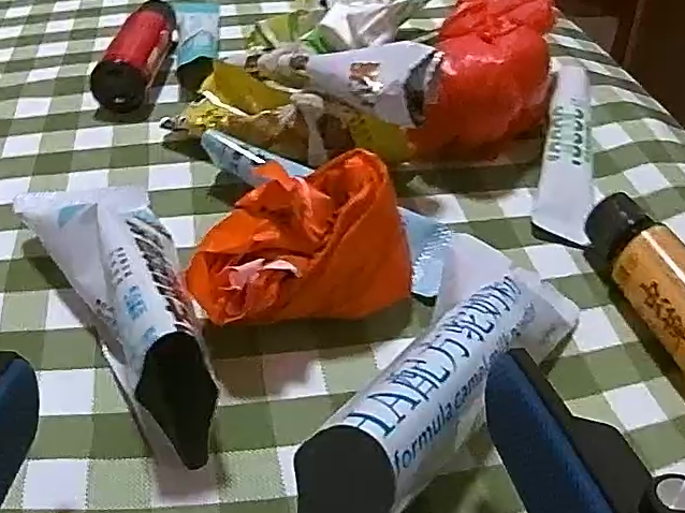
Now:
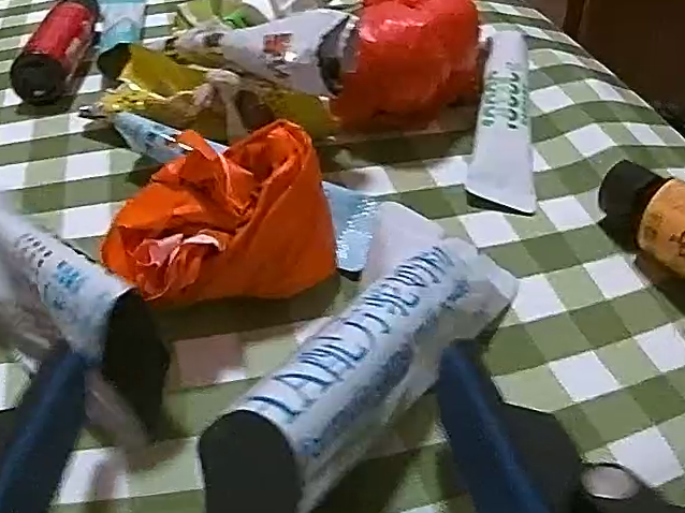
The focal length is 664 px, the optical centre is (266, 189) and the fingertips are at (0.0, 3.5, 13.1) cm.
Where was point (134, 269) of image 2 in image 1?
[216, 293]
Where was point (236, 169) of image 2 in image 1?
[317, 193]
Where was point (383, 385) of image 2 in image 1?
[462, 405]
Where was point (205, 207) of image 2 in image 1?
[283, 234]
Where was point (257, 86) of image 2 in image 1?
[340, 111]
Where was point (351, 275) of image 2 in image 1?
[426, 300]
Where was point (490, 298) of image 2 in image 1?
[554, 327]
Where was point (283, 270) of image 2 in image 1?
[356, 293]
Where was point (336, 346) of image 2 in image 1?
[422, 368]
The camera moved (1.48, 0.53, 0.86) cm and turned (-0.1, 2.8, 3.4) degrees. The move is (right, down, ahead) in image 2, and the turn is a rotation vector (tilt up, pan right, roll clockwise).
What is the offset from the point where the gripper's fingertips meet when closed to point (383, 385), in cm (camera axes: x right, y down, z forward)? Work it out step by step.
Same point in image 1: (462, 405)
Lens distortion: too large to triangulate
Depth ≈ 11.4 cm
Right of the camera ≈ 2.1 cm
Down from the camera ≈ 3.5 cm
From the fingertips = (right, down, depth) − fingertips = (2.1, 3.5, 11.4) − (0.0, 3.5, 13.1) = (2.1, 0.0, -1.7) cm
Between the fingers? maybe
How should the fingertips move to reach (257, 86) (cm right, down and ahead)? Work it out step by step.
Same point in image 1: (340, 111)
Lens distortion: small
Without the rotation = (340, 111) rotated by (0.1, -2.8, -3.4) degrees = (303, 107)
Shift in x = 303 − 257 = 46 px
Pixels from centre = 303 − 266 = 37 px
Depth = (focal length × move right − pixels from centre × move ahead) / shift = (664 × 1.48 − 37 × 0.86) / 46 = (982.72 − 31.82) / 46 = 950.9 / 46 = 20.7 cm
Right of the camera = (x − centre x) × depth / focal length = (257 − 266) × 20.7 / 664 = -0.3 cm
Down from the camera = (y − centre y) × depth / focal length = (86 − 189) × 20.7 / 664 = -3.2 cm
From the fingertips = (right, down, depth) − fingertips = (-0.3, -3.2, 20.7) − (0.0, 3.5, 13.1) = (-0.3, -6.7, 7.6) cm
Between the fingers? no
